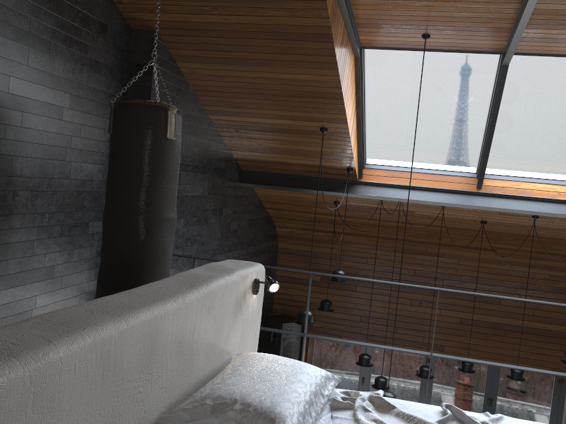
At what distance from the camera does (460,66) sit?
18.0 ft

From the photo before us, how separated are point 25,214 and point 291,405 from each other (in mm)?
2259

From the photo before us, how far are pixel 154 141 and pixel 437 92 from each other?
334 cm

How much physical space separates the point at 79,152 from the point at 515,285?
21.5 ft

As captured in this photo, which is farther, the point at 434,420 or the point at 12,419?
the point at 434,420

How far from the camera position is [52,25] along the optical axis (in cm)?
363

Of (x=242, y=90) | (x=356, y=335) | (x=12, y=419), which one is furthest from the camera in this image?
(x=356, y=335)

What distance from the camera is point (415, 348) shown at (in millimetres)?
8708

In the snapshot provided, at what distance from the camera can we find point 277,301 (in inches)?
362

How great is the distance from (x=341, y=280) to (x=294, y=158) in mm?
1422

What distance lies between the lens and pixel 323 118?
5407mm

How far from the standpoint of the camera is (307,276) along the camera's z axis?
29.7 ft

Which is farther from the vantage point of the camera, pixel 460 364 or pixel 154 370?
pixel 460 364

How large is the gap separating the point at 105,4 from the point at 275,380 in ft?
10.3

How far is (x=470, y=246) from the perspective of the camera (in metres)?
8.11

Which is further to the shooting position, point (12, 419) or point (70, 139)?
point (70, 139)

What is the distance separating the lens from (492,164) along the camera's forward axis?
6.35 metres

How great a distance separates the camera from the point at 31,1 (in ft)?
11.2

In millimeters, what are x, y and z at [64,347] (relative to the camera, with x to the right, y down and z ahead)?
(-536, 333, 1446)

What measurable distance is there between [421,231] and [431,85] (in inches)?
107

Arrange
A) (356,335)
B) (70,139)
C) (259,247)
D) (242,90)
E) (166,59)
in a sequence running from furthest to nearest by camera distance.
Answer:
(356,335) → (259,247) → (242,90) → (166,59) → (70,139)

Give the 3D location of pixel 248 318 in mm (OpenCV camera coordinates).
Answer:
(-173, 536, 2957)

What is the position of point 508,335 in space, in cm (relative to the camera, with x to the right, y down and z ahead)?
(324, 178, 839)
